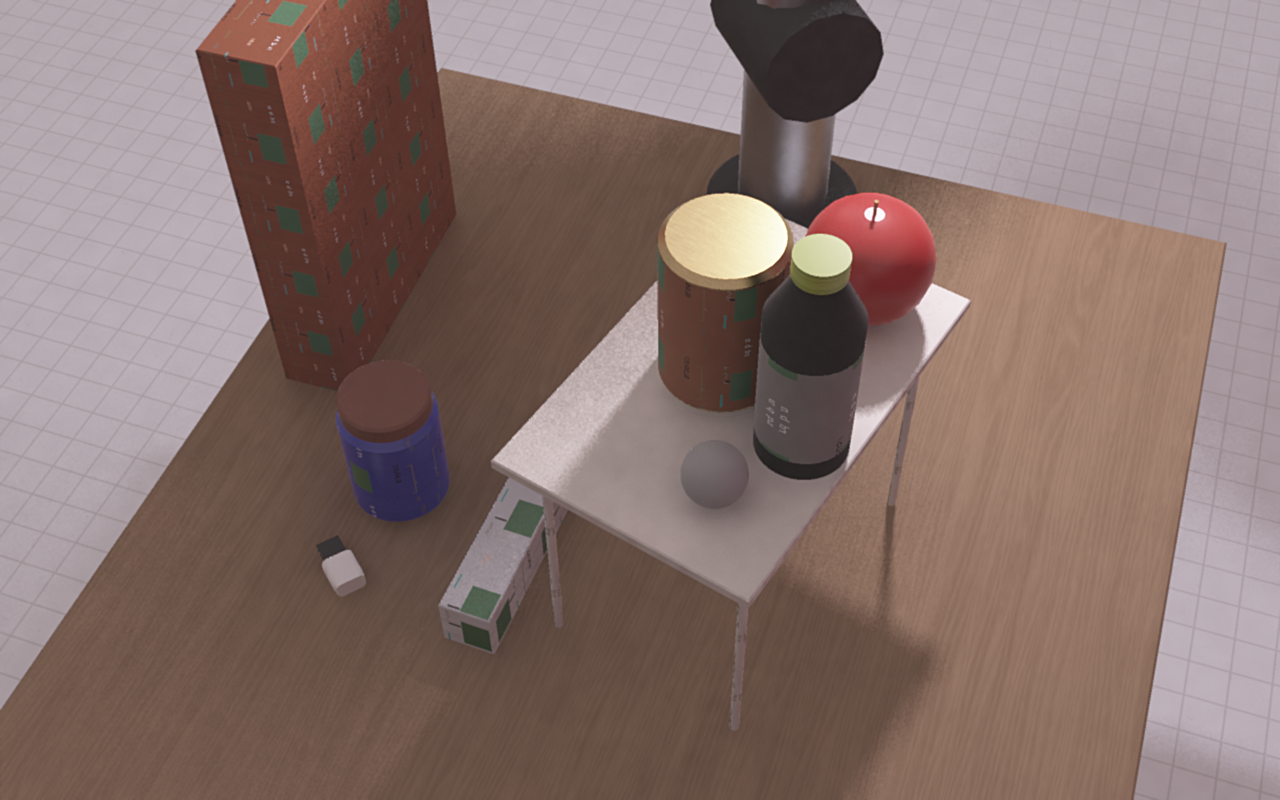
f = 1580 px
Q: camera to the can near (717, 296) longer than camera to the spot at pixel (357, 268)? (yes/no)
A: no
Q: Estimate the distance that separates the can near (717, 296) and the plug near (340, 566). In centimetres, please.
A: roughly 37.3 centimetres
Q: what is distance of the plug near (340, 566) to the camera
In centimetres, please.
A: roughly 106.9 centimetres
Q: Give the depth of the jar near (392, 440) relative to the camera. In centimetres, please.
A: roughly 104.0 centimetres
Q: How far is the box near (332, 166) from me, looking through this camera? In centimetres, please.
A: roughly 105.9 centimetres
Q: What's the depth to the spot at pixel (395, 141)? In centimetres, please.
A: roughly 115.1 centimetres
